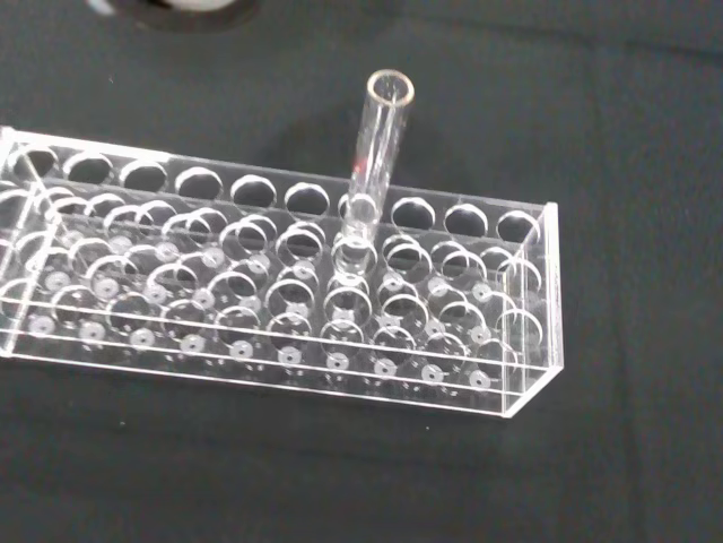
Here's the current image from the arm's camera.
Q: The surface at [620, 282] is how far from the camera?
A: 15.4 in from the camera.
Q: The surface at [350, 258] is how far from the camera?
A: 13.4 in from the camera.
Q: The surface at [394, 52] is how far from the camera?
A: 17.8 in from the camera.
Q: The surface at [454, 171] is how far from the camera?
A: 16.3 in from the camera.
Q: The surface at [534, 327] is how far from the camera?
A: 12.0 in from the camera.
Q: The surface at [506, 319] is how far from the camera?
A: 13.6 in from the camera.
